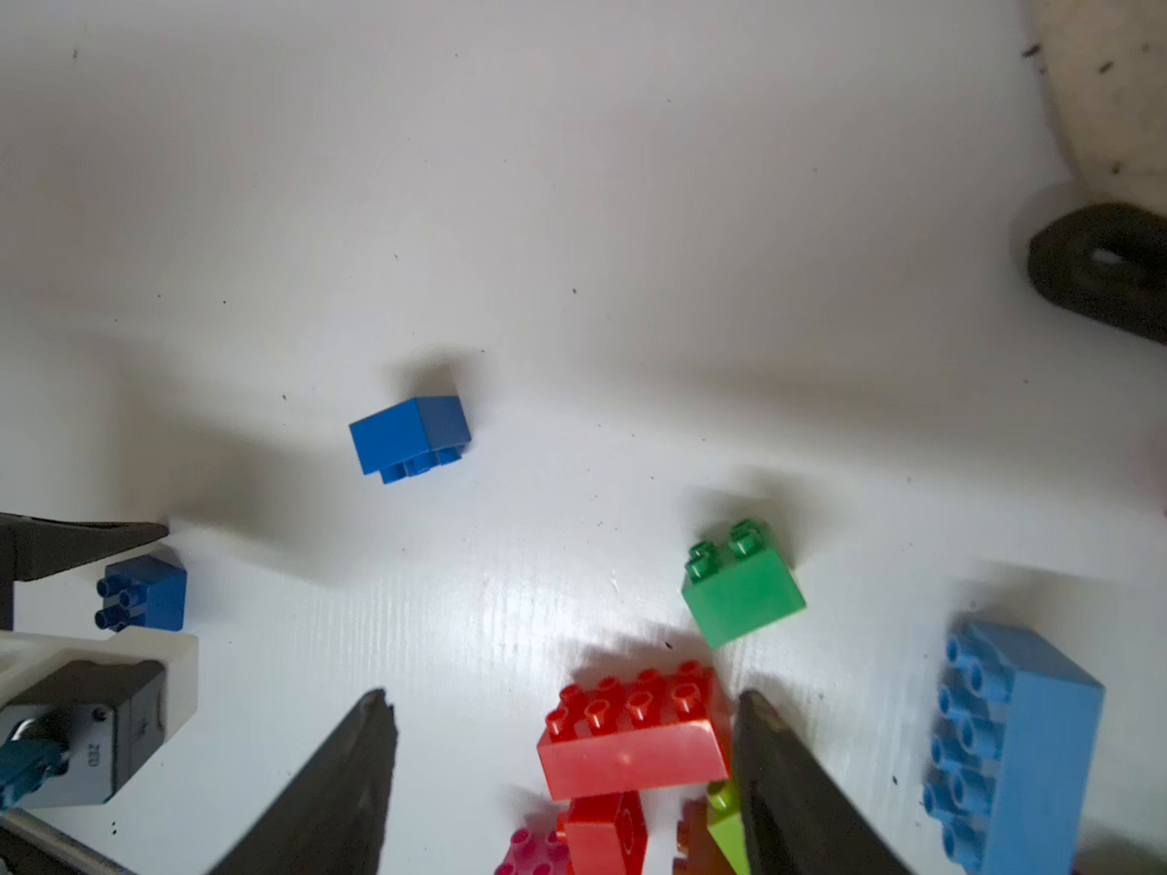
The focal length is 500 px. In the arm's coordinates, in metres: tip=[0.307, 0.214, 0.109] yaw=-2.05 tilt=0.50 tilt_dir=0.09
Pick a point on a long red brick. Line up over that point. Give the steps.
Long red brick: pixel (632, 739)
Going straight down, the gripper lands at: (639, 570)
Error right in the picture ≈ 0.003 m
Error up in the picture ≈ -0.046 m
Picture right, in the arm's axes = (cos(yaw), sin(yaw)) = (cos(-2.05), sin(-2.05)) = (-0.461, -0.887)
Picture up, in the arm's axes = (-sin(yaw), cos(yaw)) = (0.887, -0.461)
Move = error right × picture right + error up × picture up = 0.003 × (-0.461, -0.887) + (-0.046) × (0.887, -0.461) = (-0.042, 0.019) m
Goal = tip + move = (0.307, 0.214) + (-0.042, 0.019) = (0.265, 0.233) m
Distance to move = √((-0.042)² + 0.019²) = 0.046 m
Already lined up (within 0.02 m)? 0.046 ≥ 0.02, so no
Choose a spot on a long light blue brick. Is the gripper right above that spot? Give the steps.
Long light blue brick: pixel (1016, 748)
Going straight down, the gripper lands at: (639, 570)
Error right in the picture ≈ 0.105 m
Error up in the picture ≈ -0.027 m
Picture right, in the arm's axes = (cos(yaw), sin(yaw)) = (cos(-2.05), sin(-2.05)) = (-0.461, -0.887)
Picture up, in the arm's axes = (-sin(yaw), cos(yaw)) = (0.887, -0.461)
Move = error right × picture right + error up × picture up = 0.105 × (-0.461, -0.887) + (-0.027) × (0.887, -0.461) = (-0.072, -0.081) m
Goal = tip + move = (0.307, 0.214) + (-0.072, -0.081) = (0.235, 0.133) m
Distance to move = √((-0.072)² + (-0.081)²) = 0.108 m
Lined up (within 0.02 m)? 0.108 ≥ 0.02, so no
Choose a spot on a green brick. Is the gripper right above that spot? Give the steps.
Green brick: pixel (742, 584)
Going straight down, the gripper lands at: (639, 570)
Error right in the picture ≈ 0.035 m
Error up in the picture ≈ 0.008 m (measured in the arm's xy plane; from this camera angle, the point appears below the landing spot)
Picture right, in the arm's axes = (cos(yaw), sin(yaw)) = (cos(-2.05), sin(-2.05)) = (-0.461, -0.887)
Picture up, in the arm's axes = (-sin(yaw), cos(yaw)) = (0.887, -0.461)
Move = error right × picture right + error up × picture up = 0.035 × (-0.461, -0.887) + 0.008 × (0.887, -0.461) = (-0.009, -0.035) m
Goal = tip + move = (0.307, 0.214) + (-0.009, -0.035) = (0.298, 0.179) m
Distance to move = √((-0.009)² + (-0.035)²) = 0.036 m
Lined up (within 0.02 m)? 0.036 ≥ 0.02, so no
